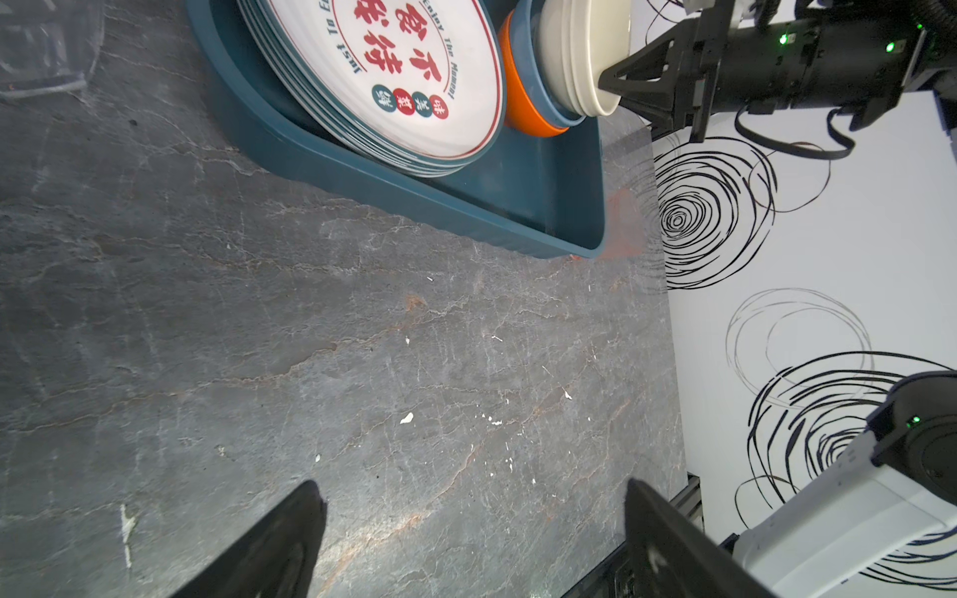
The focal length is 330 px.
> Based on this camera view, which vertical direction (up or down) moves the gripper away from the cream bowl located at (579, 56)?
down
> right or left: gripper position relative to the orange bowl located at (522, 108) in the photo?
left
> Can you tell me which way the gripper should slide sideways to avoid the cream bowl located at (579, 56)?
left
